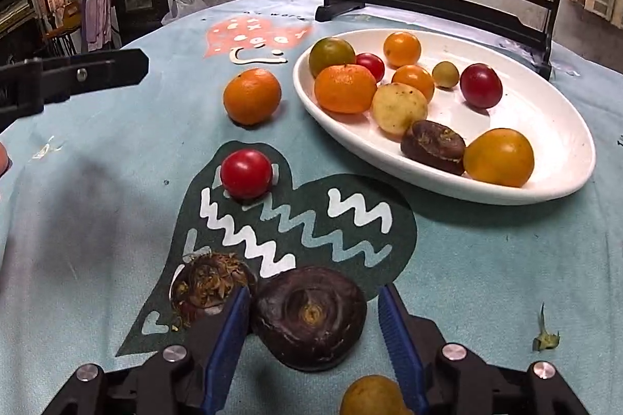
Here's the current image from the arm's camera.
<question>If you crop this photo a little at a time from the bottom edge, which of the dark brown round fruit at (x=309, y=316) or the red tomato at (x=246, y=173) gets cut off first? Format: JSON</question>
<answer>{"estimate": "the dark brown round fruit"}</answer>
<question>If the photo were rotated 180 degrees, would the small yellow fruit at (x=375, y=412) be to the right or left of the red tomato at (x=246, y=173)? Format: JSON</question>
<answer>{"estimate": "left"}</answer>
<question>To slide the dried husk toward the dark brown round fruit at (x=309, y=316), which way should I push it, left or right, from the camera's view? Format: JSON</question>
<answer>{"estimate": "right"}</answer>
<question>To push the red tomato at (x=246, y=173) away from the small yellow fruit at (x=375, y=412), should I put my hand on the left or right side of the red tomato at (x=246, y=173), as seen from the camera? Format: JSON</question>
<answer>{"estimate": "right"}</answer>
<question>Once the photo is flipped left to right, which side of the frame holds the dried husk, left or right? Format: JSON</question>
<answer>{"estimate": "right"}</answer>
